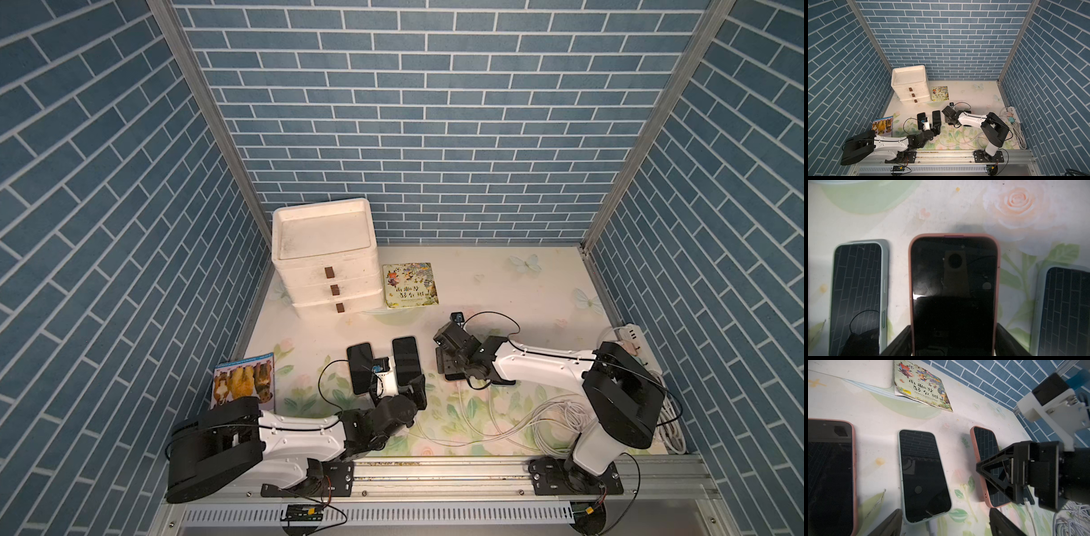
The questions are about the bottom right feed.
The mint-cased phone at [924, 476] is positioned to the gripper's left.
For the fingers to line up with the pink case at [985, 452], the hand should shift 80 mm right.
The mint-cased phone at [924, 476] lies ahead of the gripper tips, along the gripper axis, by 66 mm.
